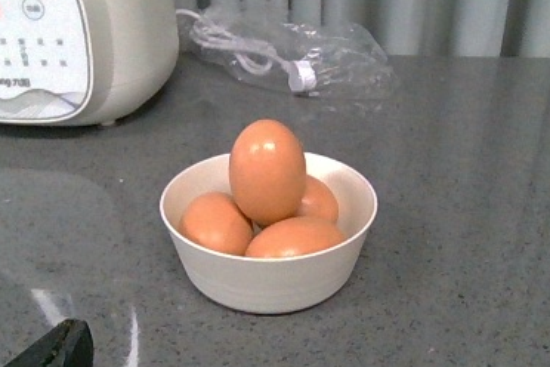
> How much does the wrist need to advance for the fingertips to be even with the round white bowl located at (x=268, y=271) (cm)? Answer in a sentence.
Ignoring sideways offset, the round white bowl located at (x=268, y=271) is ahead of the fingertips along the approach axis by 15.2 centimeters.
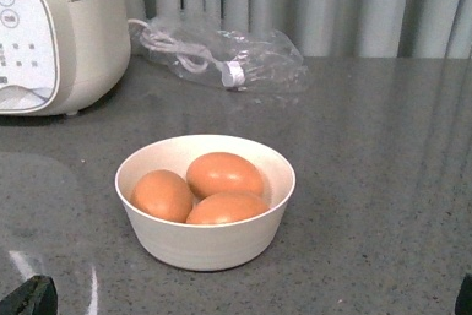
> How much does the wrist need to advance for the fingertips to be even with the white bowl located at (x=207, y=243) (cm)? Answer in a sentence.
Ignoring sideways offset, the white bowl located at (x=207, y=243) is ahead of the fingertips along the approach axis by 15.3 centimeters.
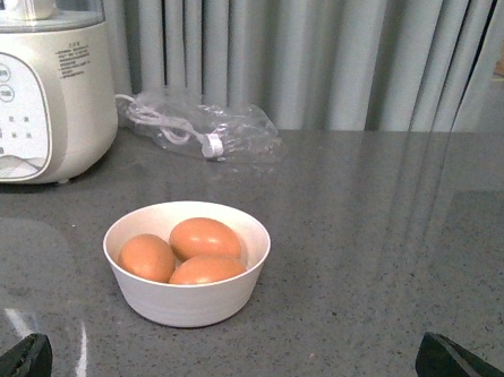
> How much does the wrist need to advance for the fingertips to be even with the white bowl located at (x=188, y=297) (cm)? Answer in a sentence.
Ignoring sideways offset, the white bowl located at (x=188, y=297) is ahead of the fingertips along the approach axis by 15.3 centimeters.
